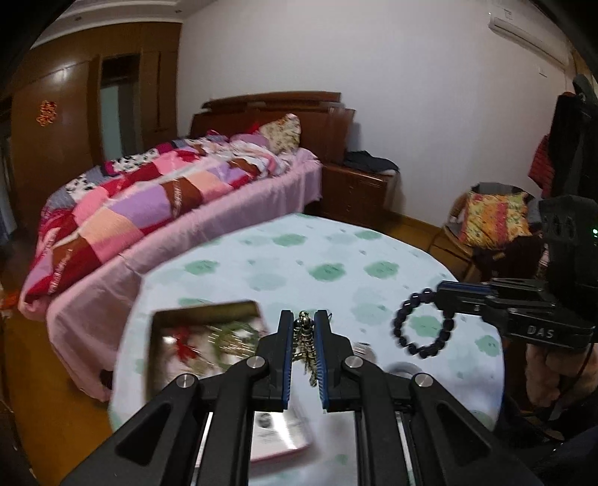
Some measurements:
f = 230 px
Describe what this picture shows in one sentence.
In a bedroom with a patchwork-covered bed, two black grippers reach over a table with a green-patterned white cover, one holding a shiny metallic item and the other a beaded bracelet, with an open box of small items on the table.
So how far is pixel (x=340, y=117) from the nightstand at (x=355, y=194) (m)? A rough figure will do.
About 0.66 m.
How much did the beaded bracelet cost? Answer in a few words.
Can't tell from the photo.
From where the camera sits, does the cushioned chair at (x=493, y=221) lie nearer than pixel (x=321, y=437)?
No.
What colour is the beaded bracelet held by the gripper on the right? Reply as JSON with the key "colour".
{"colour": "black"}
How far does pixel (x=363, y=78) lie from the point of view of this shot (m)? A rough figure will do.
About 1.43 m.
